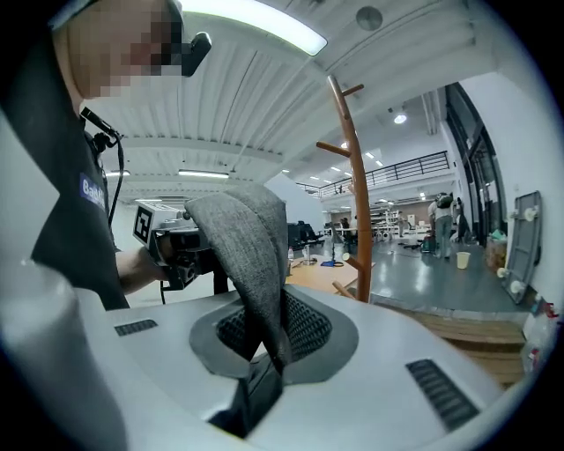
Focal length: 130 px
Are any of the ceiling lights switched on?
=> Yes, several are.
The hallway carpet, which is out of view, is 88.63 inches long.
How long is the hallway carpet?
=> 88.63 inches
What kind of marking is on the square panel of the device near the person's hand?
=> A black-and-white square code pattern
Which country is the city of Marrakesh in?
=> Morocco
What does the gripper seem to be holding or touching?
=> A piece of grey fabric
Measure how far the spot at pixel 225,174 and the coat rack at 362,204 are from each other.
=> I'd say 3.36 m.
